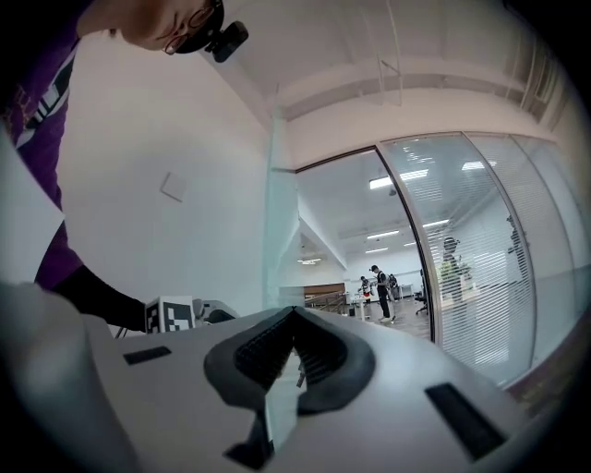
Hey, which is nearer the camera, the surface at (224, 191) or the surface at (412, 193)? The surface at (224, 191)
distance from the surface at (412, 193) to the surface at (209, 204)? 134.8cm
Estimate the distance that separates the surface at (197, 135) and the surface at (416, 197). 145.6cm
